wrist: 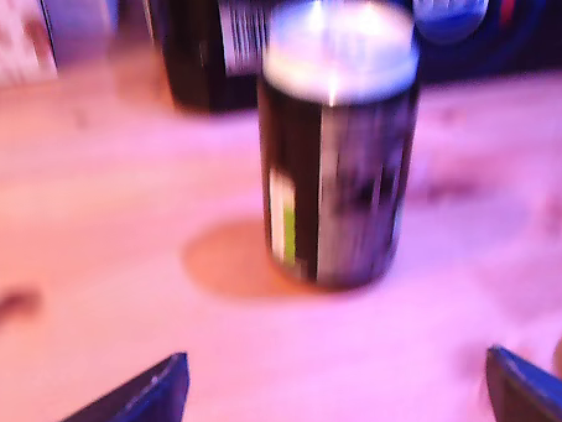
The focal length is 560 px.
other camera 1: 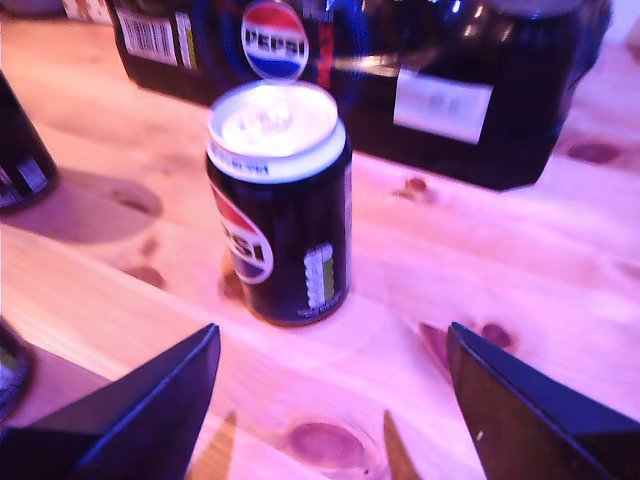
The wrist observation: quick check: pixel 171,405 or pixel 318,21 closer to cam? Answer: pixel 171,405
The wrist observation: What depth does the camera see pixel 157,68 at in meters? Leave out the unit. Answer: 0.469
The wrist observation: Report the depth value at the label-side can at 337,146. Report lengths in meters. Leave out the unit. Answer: 0.211
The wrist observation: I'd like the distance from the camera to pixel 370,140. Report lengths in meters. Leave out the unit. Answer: 0.211
